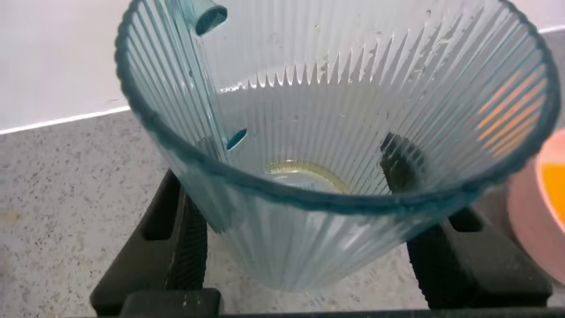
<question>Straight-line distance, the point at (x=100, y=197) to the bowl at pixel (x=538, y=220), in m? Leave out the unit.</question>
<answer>0.359</answer>
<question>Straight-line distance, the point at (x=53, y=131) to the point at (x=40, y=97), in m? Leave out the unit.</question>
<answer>0.038</answer>
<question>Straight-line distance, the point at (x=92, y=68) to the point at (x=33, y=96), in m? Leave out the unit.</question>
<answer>0.066</answer>
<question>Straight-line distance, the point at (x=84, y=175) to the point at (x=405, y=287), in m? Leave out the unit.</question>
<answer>0.305</answer>
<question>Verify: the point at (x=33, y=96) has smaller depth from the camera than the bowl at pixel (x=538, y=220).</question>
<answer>no</answer>
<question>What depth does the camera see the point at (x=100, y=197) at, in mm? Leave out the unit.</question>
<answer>259</answer>
